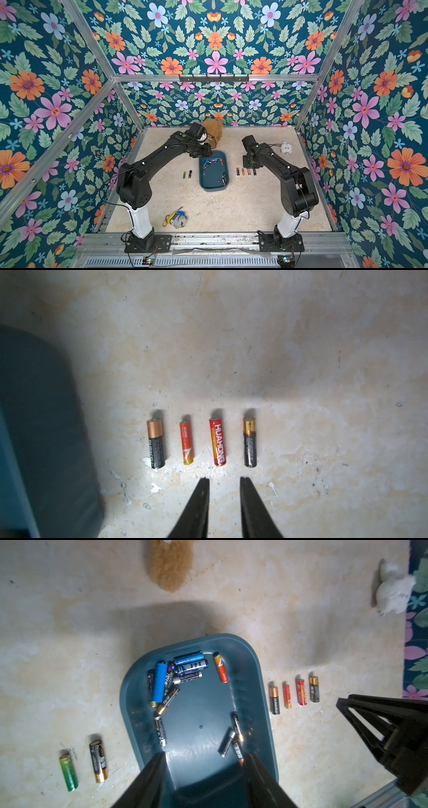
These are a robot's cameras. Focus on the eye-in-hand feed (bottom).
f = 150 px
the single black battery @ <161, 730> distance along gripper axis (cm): 9.4
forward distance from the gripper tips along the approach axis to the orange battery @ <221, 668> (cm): 15.0
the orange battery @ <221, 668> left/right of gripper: right
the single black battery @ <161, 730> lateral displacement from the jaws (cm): 6.7 to the left
